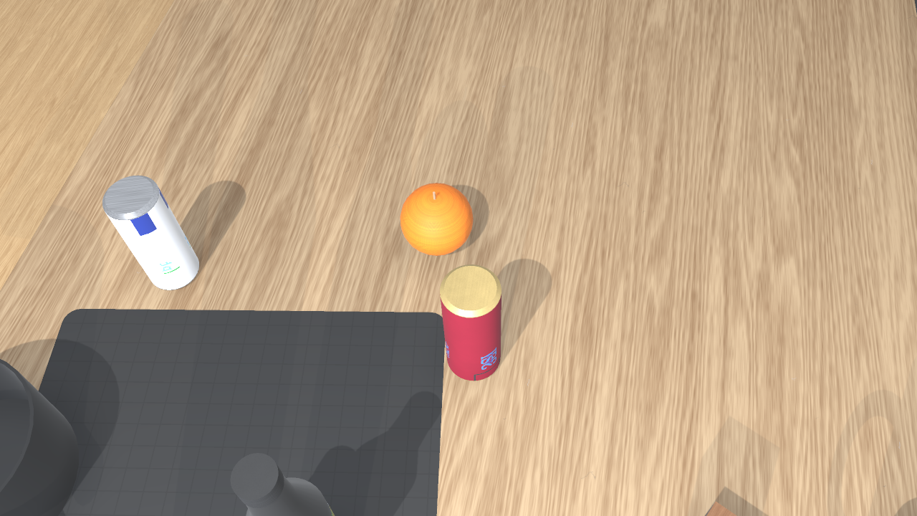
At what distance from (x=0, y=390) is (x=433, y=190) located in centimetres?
46.2

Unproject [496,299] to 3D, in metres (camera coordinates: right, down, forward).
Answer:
(0.032, 0.036, 0.684)

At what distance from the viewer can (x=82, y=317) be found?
2.765 ft

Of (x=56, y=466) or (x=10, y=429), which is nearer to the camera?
(x=56, y=466)

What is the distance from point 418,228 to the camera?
82.0cm

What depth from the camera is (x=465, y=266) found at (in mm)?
701

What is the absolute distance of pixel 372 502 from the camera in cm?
72.4

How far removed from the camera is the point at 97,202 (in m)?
0.928

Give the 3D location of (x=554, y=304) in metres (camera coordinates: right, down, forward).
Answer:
(0.099, 0.048, 0.831)

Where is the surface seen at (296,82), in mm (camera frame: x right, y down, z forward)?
(-206, -223, 1025)

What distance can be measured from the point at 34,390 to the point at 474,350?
390 millimetres

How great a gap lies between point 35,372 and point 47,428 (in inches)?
5.13

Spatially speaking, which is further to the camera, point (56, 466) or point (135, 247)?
point (135, 247)

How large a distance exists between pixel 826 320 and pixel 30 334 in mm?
812

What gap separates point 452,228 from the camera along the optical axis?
82.0cm

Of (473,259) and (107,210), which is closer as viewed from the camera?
(107,210)

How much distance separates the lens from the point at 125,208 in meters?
0.751

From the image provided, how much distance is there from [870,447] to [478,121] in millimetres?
543

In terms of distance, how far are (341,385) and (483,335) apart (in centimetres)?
16.8

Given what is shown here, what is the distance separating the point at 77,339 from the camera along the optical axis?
829 mm

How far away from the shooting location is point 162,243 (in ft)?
2.600
